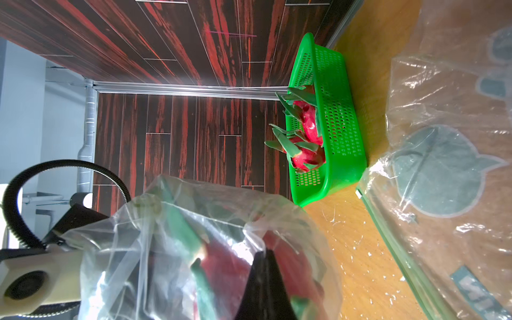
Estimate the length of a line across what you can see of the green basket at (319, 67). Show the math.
True size: about 30.3 cm
Edges: (327, 48), (327, 194)
Apparent size = 194 - 48 = 146 px
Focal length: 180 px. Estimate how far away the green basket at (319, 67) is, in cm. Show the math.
Depth = focal length * true size / apparent size = 180 * 30.3 / 146 = 37.4 cm
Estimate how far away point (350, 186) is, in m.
0.399
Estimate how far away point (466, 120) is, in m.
0.188
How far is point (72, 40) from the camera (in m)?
0.527
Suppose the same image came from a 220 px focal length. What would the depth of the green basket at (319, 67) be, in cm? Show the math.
Depth = focal length * true size / apparent size = 220 * 30.3 / 146 = 45.7 cm
